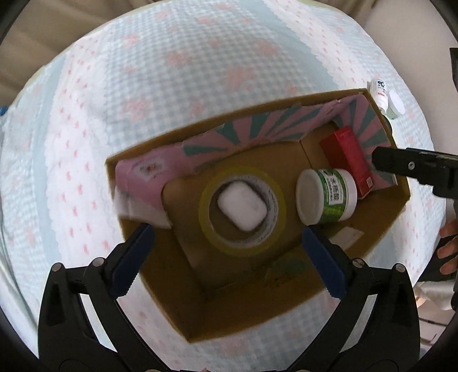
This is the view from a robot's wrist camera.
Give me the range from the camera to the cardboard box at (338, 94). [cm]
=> Approx. 16.1 centimeters.
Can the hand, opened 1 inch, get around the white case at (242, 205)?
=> No.
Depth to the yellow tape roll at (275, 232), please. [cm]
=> Approx. 17.8 centimeters.
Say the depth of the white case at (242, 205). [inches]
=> Approx. 7.7 inches.
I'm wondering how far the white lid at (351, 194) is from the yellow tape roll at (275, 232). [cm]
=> Approx. 10.2 centimeters.
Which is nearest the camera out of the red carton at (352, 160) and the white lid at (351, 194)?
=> The white lid.
